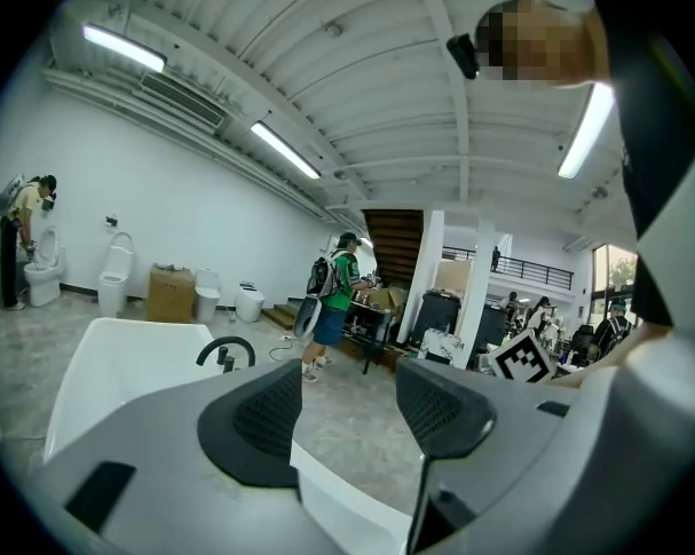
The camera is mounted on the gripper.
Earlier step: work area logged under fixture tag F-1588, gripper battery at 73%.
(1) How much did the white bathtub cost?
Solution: I can't tell the bathtub's price from the photo.
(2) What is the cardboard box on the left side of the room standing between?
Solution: The cardboard box is between two white toilets along the wall.
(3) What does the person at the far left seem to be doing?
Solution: Working at a toilet, exact task unclear.
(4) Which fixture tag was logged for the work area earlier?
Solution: The logged fixture tag was F-1588.
(5) How far back from the lens is the point at (x=282, y=331)? Roughly is fine.
Solution: 2.8 m
(6) Less than 1.5 m between the lens and the point at (x=233, y=299)?
Solution: no
(7) the depth at the faucet at pixel (x=226, y=351)? Roughly is fine.
Solution: 0.7 m
